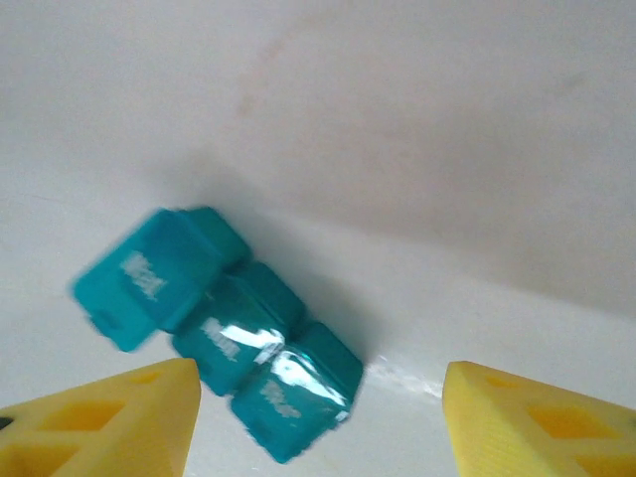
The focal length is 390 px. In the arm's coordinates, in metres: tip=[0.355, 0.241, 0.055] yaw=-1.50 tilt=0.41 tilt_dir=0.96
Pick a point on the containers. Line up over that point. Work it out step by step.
Containers: at (219, 328)
Going straight down, the gripper lands at: (360, 313)
Error right in the image ≈ -0.041 m
Error up in the image ≈ -0.003 m
Image right, in the arm's axes = (cos(yaw), sin(yaw)) = (cos(-1.50), sin(-1.50)) = (0.071, -0.997)
Image up, in the arm's axes = (-sin(yaw), cos(yaw)) = (0.997, 0.071)
Move = error right * image right + error up * image up = -0.041 * (0.071, -0.997) + (-0.003) * (0.997, 0.071) = (-0.006, 0.041) m
New position = tip + move = (0.355, 0.241) + (-0.006, 0.041) = (0.349, 0.282) m
Length of the move = sqrt((-0.006)^2 + 0.041^2) = 0.041 m
Lined up to begin with (within 0.02 m)? 0.041 >= 0.02, so no
